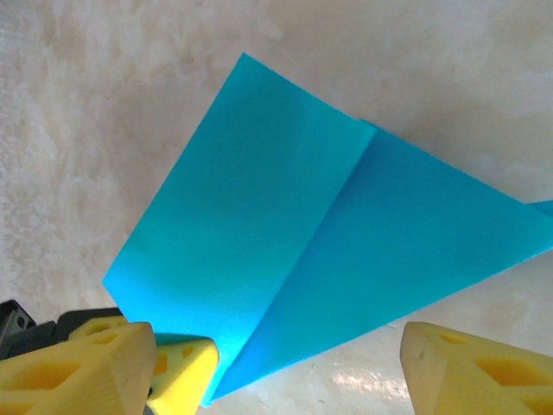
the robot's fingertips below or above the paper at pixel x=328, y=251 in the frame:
Below.
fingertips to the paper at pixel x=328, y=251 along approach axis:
0.046 m.
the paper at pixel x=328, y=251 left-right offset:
0.020 m to the right.
